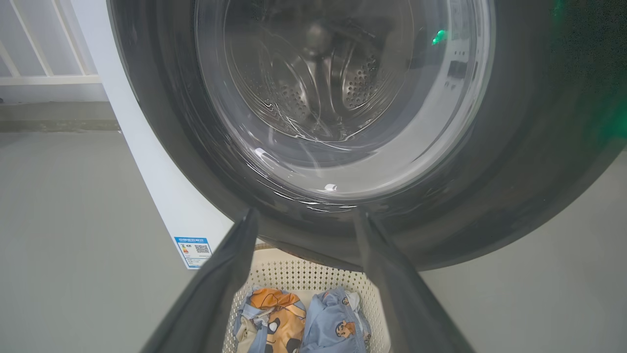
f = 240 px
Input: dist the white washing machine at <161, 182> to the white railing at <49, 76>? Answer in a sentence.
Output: distance from the white washing machine at <161, 182> to the white railing at <49, 76> is roughly 1132 mm
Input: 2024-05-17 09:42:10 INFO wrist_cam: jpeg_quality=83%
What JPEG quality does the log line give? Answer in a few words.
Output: 83%
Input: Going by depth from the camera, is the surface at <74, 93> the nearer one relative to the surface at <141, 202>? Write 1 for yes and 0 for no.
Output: 0
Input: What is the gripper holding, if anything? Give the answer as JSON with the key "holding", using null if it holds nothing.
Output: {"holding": null}
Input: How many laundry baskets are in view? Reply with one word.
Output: One
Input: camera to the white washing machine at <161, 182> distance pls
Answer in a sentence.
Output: Looking through the camera, the white washing machine at <161, 182> is about 408 mm away.
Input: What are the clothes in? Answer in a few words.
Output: A cream-coloured basket with holes
